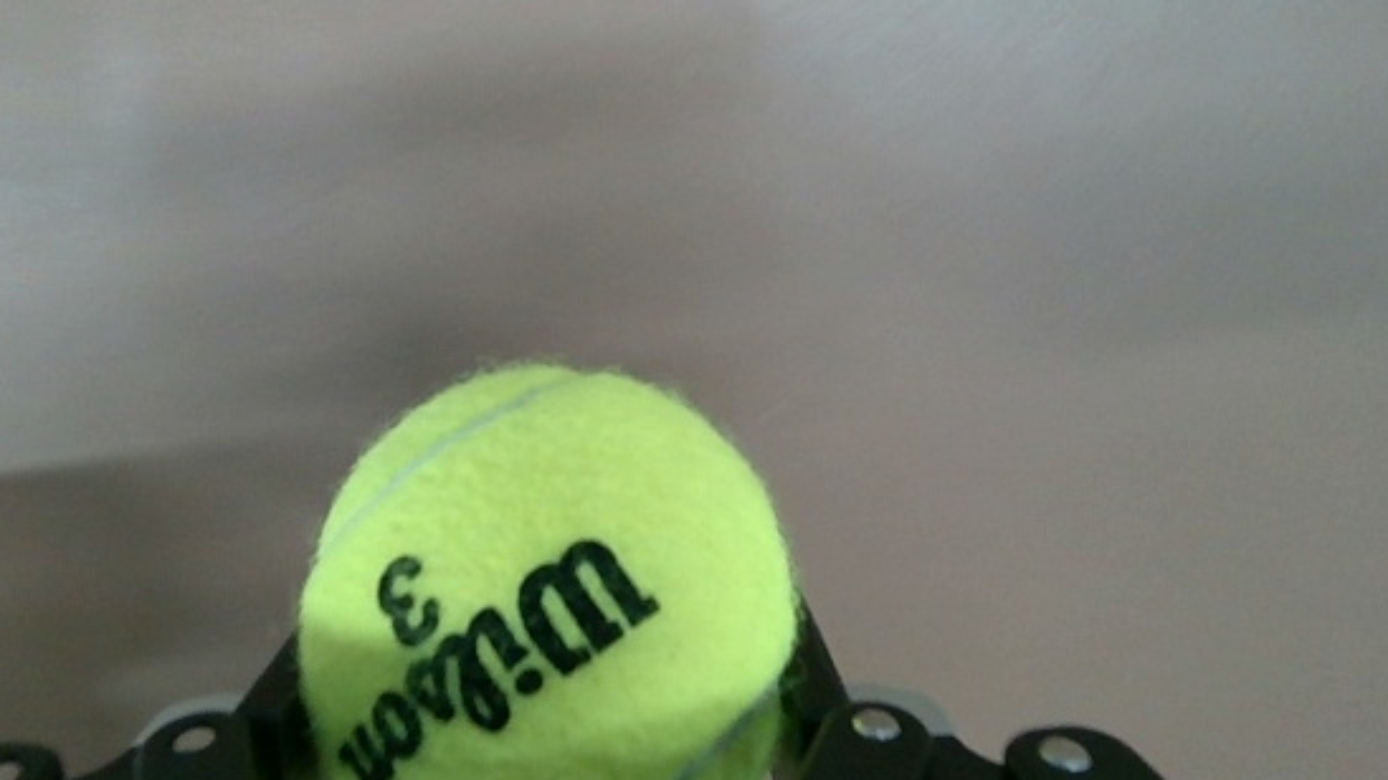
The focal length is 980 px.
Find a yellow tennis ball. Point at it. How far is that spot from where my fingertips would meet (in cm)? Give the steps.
Where the fingertips would meet: pixel (562, 624), depth ≈ 16.4 cm
Yellow tennis ball: pixel (550, 598), depth ≈ 11.2 cm
Forward = object depth - fingertip depth = 11.2 - 16.4 = -5.2 cm
Right of the fingertips ≈ 0.2 cm
Down from the fingertips ≈ -2.2 cm
Distance = √(forward² + right² + down²) = √((-5.2)² + 0.2² + (-2.2)²) = 5.6 cm
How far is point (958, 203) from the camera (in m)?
0.31
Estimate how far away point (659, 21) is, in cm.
30.3
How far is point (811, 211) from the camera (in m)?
0.31
